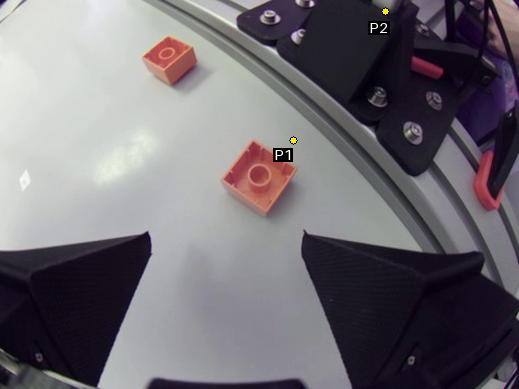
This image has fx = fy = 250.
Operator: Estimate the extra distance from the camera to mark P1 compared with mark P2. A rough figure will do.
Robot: I'd say 9 centimetres.
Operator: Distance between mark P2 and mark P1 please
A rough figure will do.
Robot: I get 11 centimetres.
